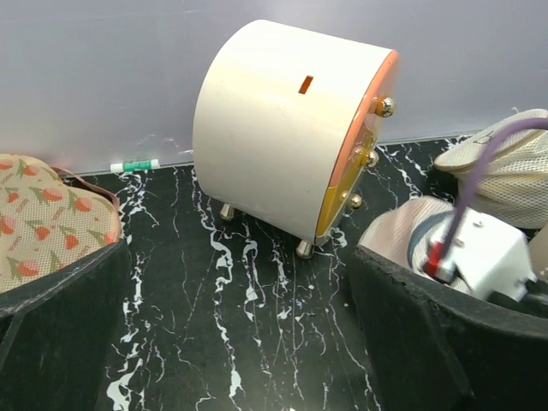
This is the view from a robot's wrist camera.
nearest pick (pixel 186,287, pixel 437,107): pixel 186,287
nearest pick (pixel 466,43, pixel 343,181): pixel 343,181
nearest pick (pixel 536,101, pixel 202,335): pixel 202,335
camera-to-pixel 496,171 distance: 21.1 inches
